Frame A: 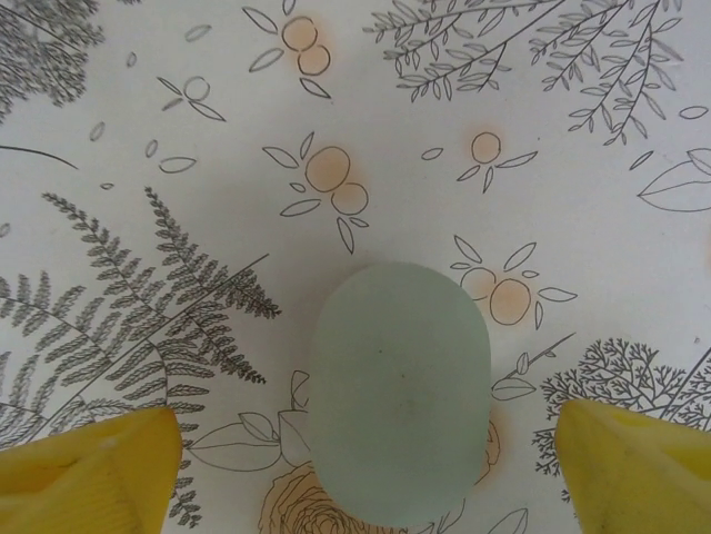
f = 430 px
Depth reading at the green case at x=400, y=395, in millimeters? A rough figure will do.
94 millimetres

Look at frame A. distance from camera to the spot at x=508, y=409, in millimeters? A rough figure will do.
120 millimetres

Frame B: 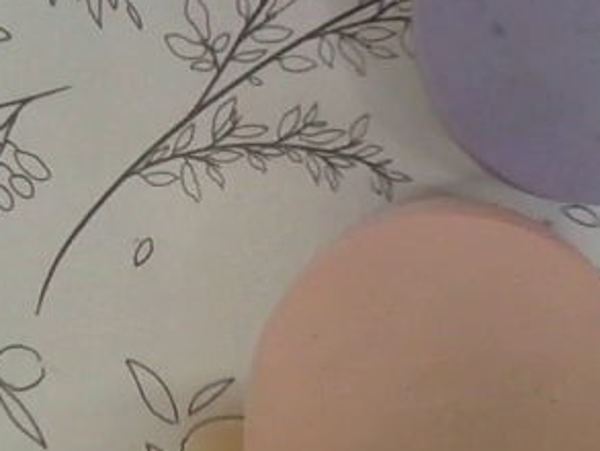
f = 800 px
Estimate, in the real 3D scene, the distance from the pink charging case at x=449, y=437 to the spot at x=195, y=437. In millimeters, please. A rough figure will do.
48 millimetres

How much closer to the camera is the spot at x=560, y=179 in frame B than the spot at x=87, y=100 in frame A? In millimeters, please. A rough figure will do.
40 millimetres

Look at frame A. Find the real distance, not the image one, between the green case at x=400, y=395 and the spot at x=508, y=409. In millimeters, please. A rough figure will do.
43 millimetres

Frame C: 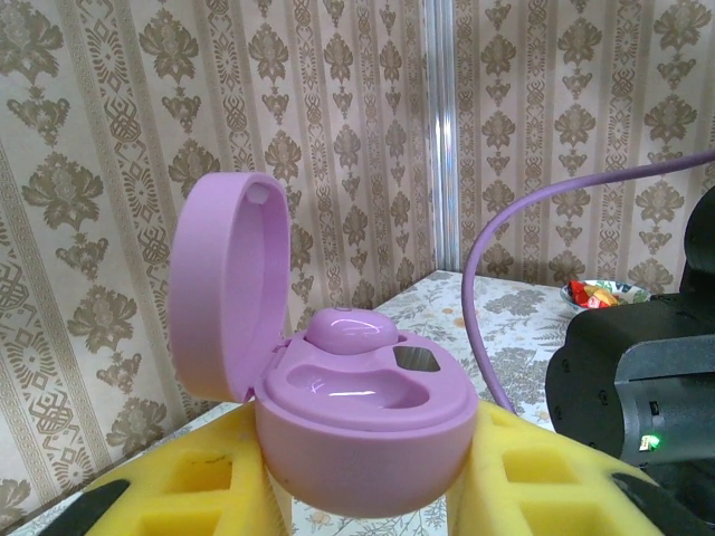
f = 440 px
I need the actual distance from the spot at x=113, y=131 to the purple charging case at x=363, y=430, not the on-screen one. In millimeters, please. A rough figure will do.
489 millimetres

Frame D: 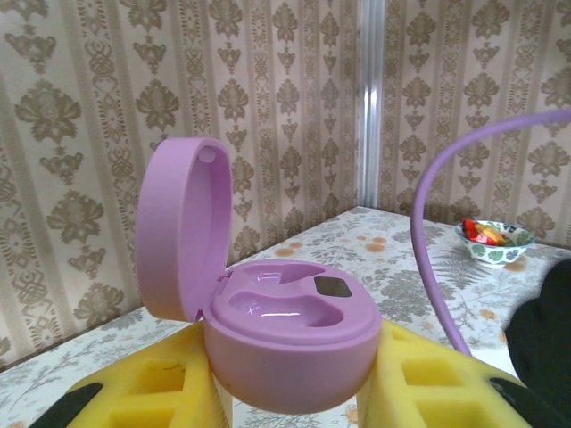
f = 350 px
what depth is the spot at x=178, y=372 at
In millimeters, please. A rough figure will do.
67 millimetres

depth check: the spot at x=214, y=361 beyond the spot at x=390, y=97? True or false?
false

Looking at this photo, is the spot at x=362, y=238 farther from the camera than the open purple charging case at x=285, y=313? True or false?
true

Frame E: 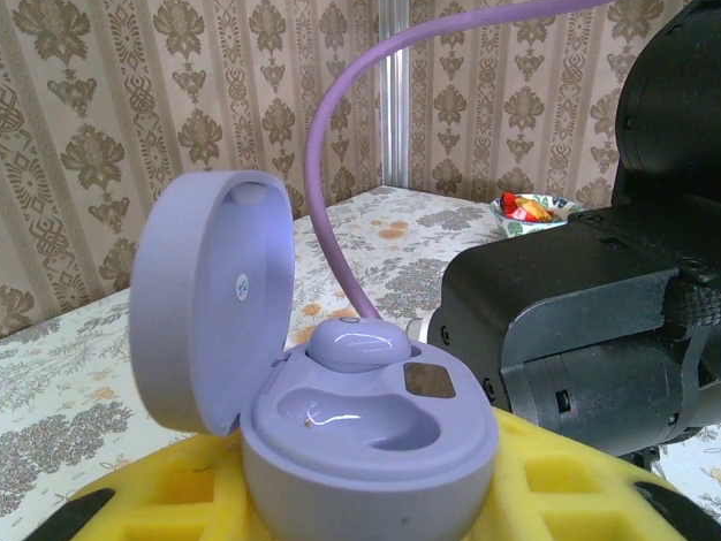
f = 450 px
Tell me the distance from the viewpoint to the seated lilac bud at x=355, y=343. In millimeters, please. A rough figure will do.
84 millimetres

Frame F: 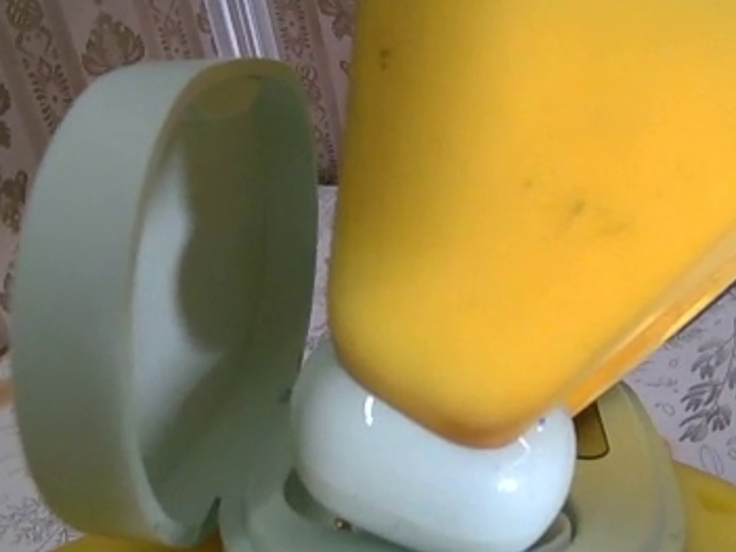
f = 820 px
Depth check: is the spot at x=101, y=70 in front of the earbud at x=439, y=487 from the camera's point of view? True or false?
false

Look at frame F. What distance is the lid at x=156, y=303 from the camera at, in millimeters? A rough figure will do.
73 millimetres

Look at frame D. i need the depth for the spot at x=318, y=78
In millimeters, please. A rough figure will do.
765 millimetres

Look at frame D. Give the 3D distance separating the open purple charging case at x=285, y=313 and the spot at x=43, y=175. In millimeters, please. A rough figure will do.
463 millimetres

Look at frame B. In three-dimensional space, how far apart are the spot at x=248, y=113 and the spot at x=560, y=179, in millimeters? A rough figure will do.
45 millimetres

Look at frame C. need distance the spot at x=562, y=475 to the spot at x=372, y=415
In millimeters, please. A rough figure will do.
31 millimetres

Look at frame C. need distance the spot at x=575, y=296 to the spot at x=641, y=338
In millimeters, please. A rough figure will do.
529 millimetres

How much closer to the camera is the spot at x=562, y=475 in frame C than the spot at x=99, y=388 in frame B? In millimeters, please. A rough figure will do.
49 millimetres

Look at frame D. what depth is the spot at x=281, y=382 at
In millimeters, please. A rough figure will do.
62 millimetres

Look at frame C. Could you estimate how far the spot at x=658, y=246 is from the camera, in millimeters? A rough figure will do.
747 millimetres

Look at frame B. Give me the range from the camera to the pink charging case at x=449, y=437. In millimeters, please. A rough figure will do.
75 millimetres

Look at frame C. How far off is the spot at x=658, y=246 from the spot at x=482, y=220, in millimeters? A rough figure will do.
327 millimetres

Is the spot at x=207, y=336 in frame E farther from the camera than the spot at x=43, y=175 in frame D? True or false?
false

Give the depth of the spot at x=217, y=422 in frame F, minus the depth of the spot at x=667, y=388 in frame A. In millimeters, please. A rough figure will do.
-38 millimetres

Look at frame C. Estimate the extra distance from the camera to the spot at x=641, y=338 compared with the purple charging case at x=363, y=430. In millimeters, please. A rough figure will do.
114 millimetres

